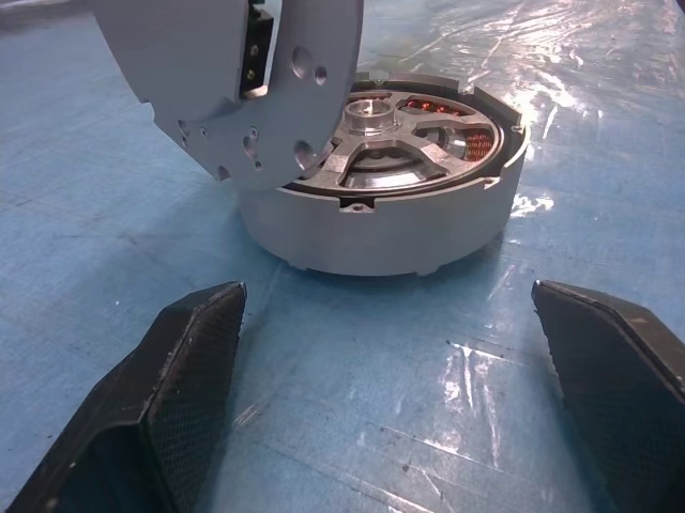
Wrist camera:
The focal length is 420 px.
Distance of the spot at pixel (657, 120) from the lens, in centimetres? Tell me briefly.
19.8 cm or so.
Where along the depth axis is the spot at pixel (348, 452), counting from the camera, in centimetres? Tell me briefly.
8.7 cm or so.
Which one is more in the foreground, the spot at pixel (423, 127) or the spot at pixel (657, 57)? Answer in a sentence.
The spot at pixel (423, 127) is nearer the lens.
Does the spot at pixel (115, 119) fall at a range of less than 55 cm from the camera?
Yes.
Where along the depth axis is the spot at pixel (228, 338), counting from the camera, in centimetres? Tell me briefly.
Estimated at 9.4 cm.
camera to the spot at pixel (43, 115) distance pls
(Unit: centimetres) Answer in a sentence.
It's 23.5 cm away.
What is the Euclidean distance between the spot at pixel (657, 120) and the spot at pixel (657, 57), in centimetres? Tell me briefly.
10.4 cm
